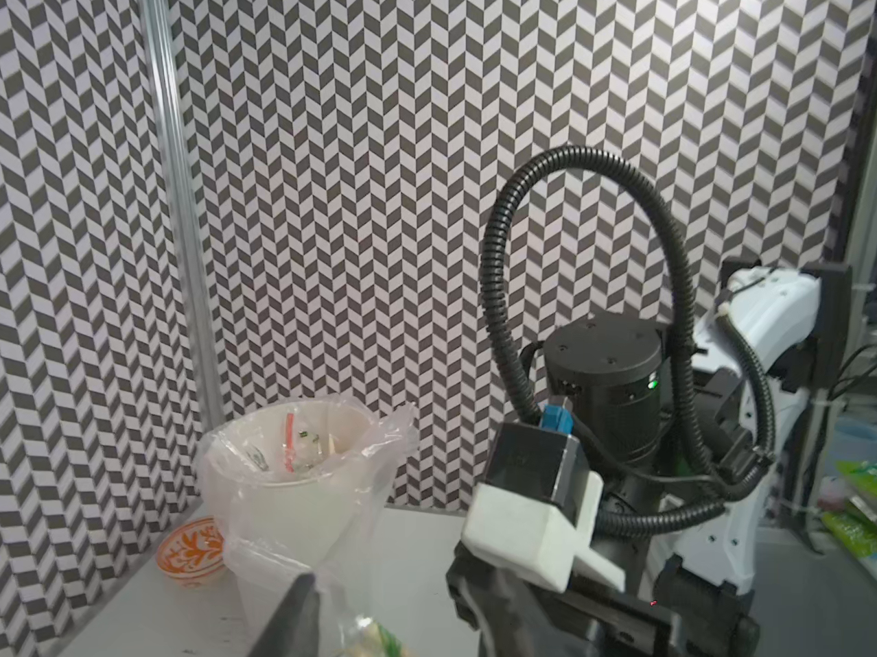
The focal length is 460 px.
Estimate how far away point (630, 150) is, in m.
0.629
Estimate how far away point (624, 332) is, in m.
0.252
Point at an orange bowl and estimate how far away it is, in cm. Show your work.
Location: (188, 556)
Edges: (178, 527), (206, 583)
Apparent size = √((206 - 178)² + (583 - 527)²) = 63 px
Real size ≈ 9.0 cm
Distance = focal length × real size / apparent size = 460 × 9.0 / 63 = 65.7 cm
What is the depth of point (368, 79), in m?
0.672
